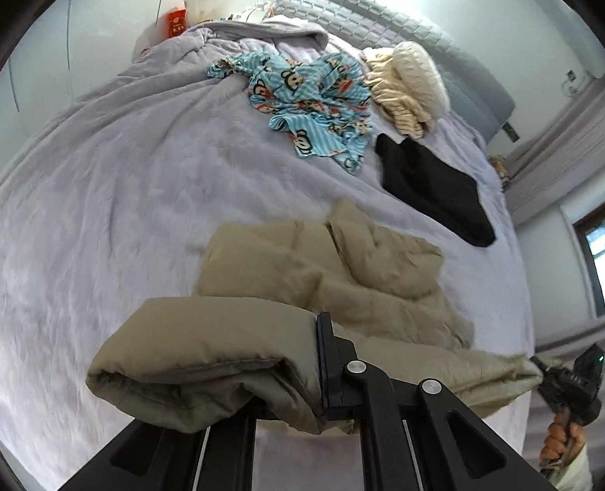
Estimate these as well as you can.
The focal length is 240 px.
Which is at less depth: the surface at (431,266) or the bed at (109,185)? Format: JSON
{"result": "bed at (109,185)"}
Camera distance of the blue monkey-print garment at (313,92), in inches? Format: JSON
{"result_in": 19.5}
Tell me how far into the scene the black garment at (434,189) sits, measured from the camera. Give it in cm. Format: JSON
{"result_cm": 57.2}
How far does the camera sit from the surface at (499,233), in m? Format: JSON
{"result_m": 0.789}
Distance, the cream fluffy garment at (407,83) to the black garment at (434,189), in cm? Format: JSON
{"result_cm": 48.0}
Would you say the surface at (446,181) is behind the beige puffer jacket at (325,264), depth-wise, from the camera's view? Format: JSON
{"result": true}
